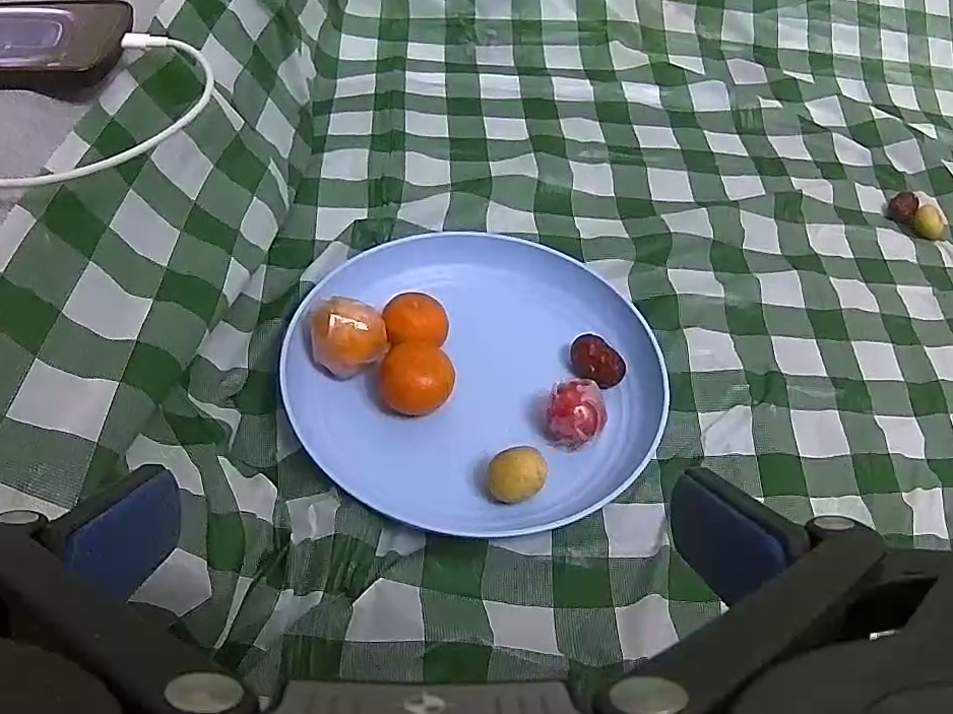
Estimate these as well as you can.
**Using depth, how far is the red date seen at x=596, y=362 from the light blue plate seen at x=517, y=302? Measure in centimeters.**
Somewhere around 6.6cm.

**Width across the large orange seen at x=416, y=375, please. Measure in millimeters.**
Roughly 38mm.

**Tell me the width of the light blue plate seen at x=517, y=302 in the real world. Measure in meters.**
0.200m wide.

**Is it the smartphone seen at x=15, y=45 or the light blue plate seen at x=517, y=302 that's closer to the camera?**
Pretty sure it's the smartphone.

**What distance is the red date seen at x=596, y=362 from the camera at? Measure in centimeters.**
It's roughly 39.8cm from the lens.

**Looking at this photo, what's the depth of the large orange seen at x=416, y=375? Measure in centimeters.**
About 37.3cm.

